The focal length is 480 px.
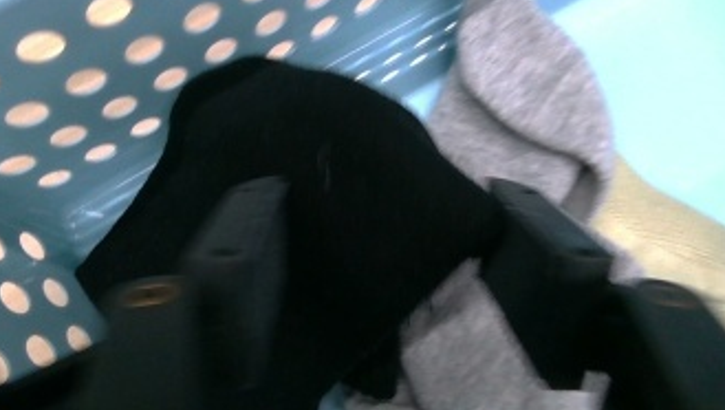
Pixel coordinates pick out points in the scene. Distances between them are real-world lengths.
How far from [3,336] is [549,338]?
0.385 ft

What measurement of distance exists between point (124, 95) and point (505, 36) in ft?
0.358

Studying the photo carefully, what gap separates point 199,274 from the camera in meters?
0.070

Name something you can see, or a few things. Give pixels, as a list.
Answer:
- black sock [327, 173]

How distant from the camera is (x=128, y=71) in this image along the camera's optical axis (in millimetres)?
114

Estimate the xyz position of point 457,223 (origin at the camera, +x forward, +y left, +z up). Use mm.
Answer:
(94, -18, -4)

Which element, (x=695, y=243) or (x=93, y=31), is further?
(x=695, y=243)

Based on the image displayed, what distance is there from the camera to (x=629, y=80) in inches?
6.48

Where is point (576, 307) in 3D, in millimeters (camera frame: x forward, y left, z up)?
(75, -33, -16)

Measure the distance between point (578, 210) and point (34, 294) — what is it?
149 mm

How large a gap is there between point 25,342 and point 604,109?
0.163 m

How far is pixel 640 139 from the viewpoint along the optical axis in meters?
0.162

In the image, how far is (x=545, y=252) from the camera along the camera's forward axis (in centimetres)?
7.7

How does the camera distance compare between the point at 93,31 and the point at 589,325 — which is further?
the point at 93,31

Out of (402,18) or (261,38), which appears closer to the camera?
(261,38)

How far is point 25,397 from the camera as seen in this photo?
0.061 metres

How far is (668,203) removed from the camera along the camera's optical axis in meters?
0.149

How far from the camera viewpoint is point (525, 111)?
14.0 cm
